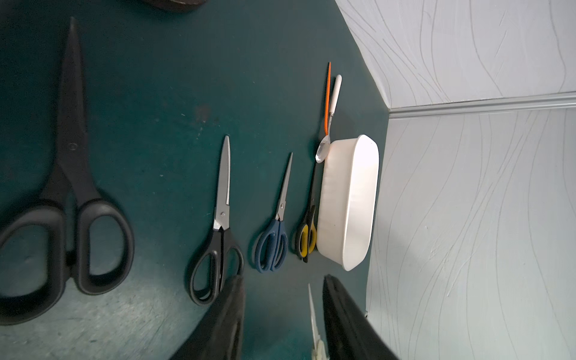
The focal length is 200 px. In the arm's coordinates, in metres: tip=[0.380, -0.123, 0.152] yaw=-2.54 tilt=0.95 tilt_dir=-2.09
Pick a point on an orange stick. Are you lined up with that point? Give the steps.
Orange stick: at (328, 63)
Going straight down, the gripper lands at: (164, 224)
Offset right in the image ≈ 0.294 m
Offset up in the image ≈ 0.215 m
Image right, in the arm's axes = (cos(yaw), sin(yaw)) = (cos(-2.54), sin(-2.54)) = (-0.824, -0.566)
Image up, in the arm's axes = (-sin(yaw), cos(yaw)) = (0.566, -0.824)
Move = offset right · image right + offset up · image up = 0.294 · (-0.824, -0.566) + 0.215 · (0.566, -0.824) = (-0.121, -0.344) m
New position = tip + move = (0.380, -0.123) + (-0.121, -0.344) = (0.259, -0.467) m
Distance to move = √((-0.121)² + (-0.344)²) = 0.365 m
Lined up (within 0.02 m)? 0.365 ≥ 0.02, so no
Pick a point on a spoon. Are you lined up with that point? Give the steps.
Spoon: at (322, 150)
Going straight down, the gripper lands at: (164, 224)
Offset right in the image ≈ 0.269 m
Offset up in the image ≈ 0.062 m
Image right, in the arm's axes = (cos(yaw), sin(yaw)) = (cos(-2.54), sin(-2.54)) = (-0.824, -0.566)
Image up, in the arm's axes = (-sin(yaw), cos(yaw)) = (0.566, -0.824)
Move = offset right · image right + offset up · image up = 0.269 · (-0.824, -0.566) + 0.062 · (0.566, -0.824) = (-0.187, -0.203) m
New position = tip + move = (0.380, -0.123) + (-0.187, -0.203) = (0.193, -0.326) m
Distance to move = √((-0.187)² + (-0.203)²) = 0.276 m
Lined up (within 0.02 m)? 0.276 ≥ 0.02, so no
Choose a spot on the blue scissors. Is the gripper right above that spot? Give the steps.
Blue scissors: at (273, 238)
Going straight down, the gripper lands at: (164, 224)
Offset right in the image ≈ 0.134 m
Offset up in the image ≈ -0.053 m
Image right, in the arm's axes = (cos(yaw), sin(yaw)) = (cos(-2.54), sin(-2.54)) = (-0.824, -0.566)
Image up, in the arm's axes = (-sin(yaw), cos(yaw)) = (0.566, -0.824)
Move = offset right · image right + offset up · image up = 0.134 · (-0.824, -0.566) + (-0.053) · (0.566, -0.824) = (-0.140, -0.032) m
New position = tip + move = (0.380, -0.123) + (-0.140, -0.032) = (0.240, -0.155) m
Distance to move = √((-0.140)² + (-0.032)²) = 0.144 m
Lined up (within 0.02 m)? 0.144 ≥ 0.02, so no
